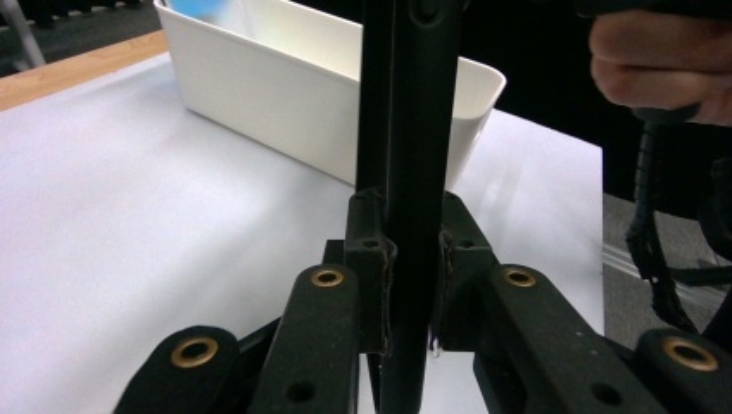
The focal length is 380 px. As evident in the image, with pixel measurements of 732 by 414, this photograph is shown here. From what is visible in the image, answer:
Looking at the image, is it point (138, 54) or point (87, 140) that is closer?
point (87, 140)

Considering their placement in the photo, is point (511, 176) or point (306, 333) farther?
point (511, 176)

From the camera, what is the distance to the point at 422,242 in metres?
0.080

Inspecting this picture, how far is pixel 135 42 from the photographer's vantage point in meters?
0.492

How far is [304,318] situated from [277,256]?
197 millimetres

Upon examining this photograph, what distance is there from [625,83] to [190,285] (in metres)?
0.250

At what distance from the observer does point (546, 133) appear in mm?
430

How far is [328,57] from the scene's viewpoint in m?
0.349

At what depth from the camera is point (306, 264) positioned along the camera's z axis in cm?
24.9

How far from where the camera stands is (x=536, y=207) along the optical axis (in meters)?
0.328

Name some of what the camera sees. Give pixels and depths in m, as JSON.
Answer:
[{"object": "case", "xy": [285, 95], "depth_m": 0.282}]

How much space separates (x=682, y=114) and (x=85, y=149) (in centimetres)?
39.1

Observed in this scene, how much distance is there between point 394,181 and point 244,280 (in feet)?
0.604

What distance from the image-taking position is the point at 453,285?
0.077 meters

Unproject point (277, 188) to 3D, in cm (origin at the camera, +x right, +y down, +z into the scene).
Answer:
(-7.1, -1.5, 29.8)

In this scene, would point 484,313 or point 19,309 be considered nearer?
point 484,313

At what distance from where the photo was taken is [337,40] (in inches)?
13.17

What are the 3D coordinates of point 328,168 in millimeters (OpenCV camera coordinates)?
(-30, -32, 309)
